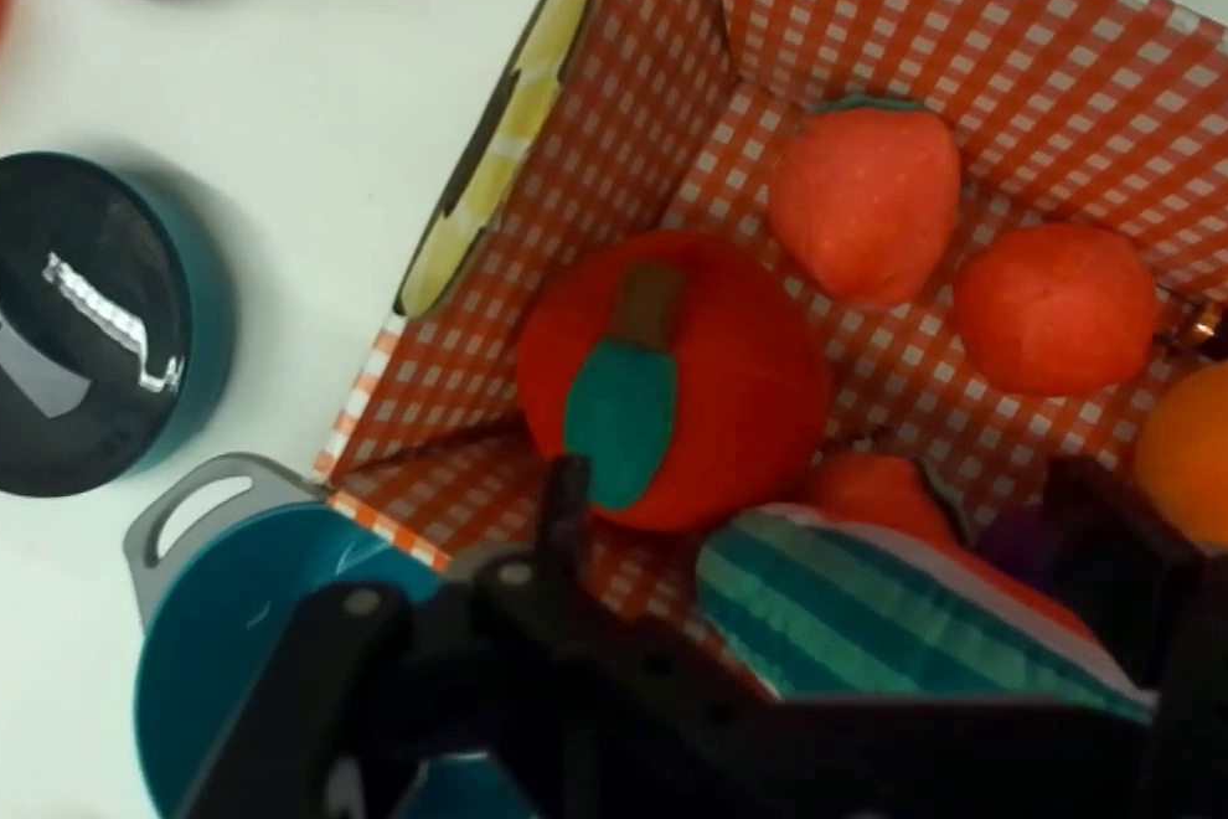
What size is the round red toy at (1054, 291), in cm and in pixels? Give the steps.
Actual size ≈ 4.5 cm
Edges: (1054, 223), (1054, 396)
Size in the image = 396 − 223 = 173 px
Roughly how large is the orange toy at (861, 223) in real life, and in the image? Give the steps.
Actual size ≈ 5.1 cm
Edges: (857, 304), (869, 108)
Size in the image = √((869 − 857)² + (304 − 108)²) = 196 px
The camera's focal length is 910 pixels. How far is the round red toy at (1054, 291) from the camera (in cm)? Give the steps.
Depth = focal length × actual size / size in the image = 910 × 4.5 / 173 = 23.7 cm
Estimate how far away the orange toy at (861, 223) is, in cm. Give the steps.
Depth = focal length × actual size / size in the image = 910 × 5.1 / 196 = 23.7 cm
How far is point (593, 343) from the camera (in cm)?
21.3
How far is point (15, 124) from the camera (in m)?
0.330
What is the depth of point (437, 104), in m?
0.307
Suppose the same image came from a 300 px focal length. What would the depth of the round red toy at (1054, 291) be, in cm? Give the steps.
Depth = focal length × actual size / size in the image = 300 × 4.5 / 173 = 7.8 cm
